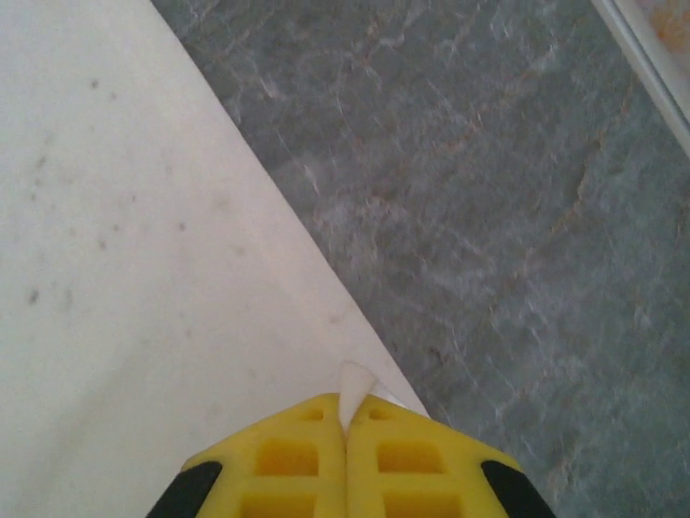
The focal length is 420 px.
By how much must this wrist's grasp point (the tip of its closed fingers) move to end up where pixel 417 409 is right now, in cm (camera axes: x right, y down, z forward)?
(2.8, 2.9, 8.2)

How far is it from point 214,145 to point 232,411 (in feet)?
0.344

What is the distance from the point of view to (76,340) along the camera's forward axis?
0.502 ft

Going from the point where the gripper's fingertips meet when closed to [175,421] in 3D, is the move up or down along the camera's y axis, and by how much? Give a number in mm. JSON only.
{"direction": "down", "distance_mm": 26}

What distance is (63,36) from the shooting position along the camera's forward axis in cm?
16.3

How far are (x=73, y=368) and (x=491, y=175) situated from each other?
187 millimetres

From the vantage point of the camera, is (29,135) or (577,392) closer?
(29,135)

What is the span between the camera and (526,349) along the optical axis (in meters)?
0.188

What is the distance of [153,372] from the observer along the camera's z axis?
155 mm

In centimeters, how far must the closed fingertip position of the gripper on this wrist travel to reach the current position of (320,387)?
7.6

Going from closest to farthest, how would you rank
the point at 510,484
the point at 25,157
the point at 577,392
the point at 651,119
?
1. the point at 510,484
2. the point at 25,157
3. the point at 577,392
4. the point at 651,119

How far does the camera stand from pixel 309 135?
17.8 centimetres

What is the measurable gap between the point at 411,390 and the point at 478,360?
1.29 inches

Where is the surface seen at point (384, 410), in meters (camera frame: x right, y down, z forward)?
(0.007, 0.030, 0.082)

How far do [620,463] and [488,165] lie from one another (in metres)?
0.150

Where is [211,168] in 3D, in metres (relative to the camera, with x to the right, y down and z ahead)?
(-0.055, -0.035, 0.169)

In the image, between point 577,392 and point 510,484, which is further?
point 577,392

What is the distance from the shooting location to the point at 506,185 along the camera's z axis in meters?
0.194

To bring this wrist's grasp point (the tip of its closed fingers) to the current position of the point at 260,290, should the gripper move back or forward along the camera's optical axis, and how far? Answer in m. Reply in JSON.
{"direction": "forward", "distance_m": 0.074}

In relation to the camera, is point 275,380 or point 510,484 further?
point 275,380

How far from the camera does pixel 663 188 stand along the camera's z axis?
8.31 inches

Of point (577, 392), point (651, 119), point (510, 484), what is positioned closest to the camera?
point (510, 484)

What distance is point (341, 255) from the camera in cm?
17.6

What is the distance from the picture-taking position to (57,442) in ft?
0.487

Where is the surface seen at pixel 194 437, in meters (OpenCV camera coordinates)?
(-0.057, 0.067, 0.155)

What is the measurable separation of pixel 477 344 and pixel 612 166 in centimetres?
11.4

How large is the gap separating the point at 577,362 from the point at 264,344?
14.1 centimetres
